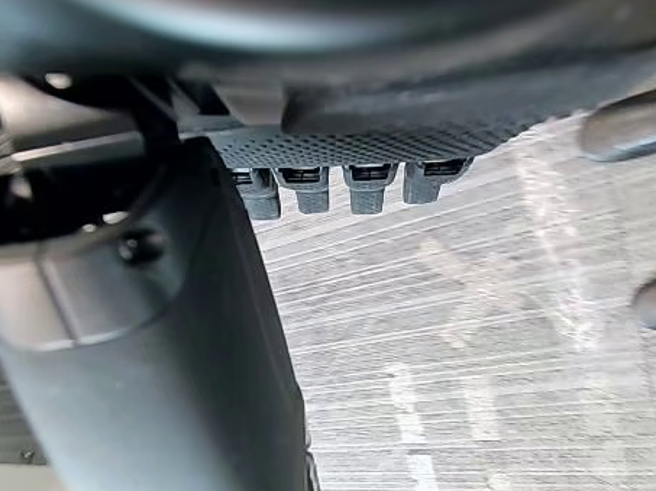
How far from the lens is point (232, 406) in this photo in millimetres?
58

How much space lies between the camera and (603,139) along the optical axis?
0.512m

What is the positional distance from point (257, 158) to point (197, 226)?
0.132ft

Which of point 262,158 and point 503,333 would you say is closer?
point 262,158

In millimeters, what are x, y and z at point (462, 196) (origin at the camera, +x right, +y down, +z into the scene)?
(185, -67, 608)

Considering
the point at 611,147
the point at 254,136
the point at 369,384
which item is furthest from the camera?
the point at 369,384

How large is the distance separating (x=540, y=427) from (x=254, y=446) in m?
0.681

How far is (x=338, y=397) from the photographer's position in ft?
2.441

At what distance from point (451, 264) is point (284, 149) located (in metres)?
0.577

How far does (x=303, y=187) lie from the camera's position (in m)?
0.132

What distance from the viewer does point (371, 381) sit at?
2.342 feet

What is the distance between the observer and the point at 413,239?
645 mm

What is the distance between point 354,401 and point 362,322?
5.88 inches

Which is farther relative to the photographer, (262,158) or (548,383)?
(548,383)

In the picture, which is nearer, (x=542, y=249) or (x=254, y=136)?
(x=254, y=136)

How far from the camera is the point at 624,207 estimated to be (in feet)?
1.761

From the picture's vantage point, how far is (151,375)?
5.1 cm

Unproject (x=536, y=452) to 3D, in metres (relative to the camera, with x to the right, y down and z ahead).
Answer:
(0.310, 0.308, 0.622)

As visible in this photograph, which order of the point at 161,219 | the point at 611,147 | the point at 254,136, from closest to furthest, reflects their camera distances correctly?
1. the point at 161,219
2. the point at 254,136
3. the point at 611,147

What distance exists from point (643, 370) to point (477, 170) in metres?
0.339

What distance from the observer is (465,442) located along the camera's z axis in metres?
0.664

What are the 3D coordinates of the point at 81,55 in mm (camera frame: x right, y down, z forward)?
(-27, -20, 50)

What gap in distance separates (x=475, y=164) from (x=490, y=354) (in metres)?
0.272
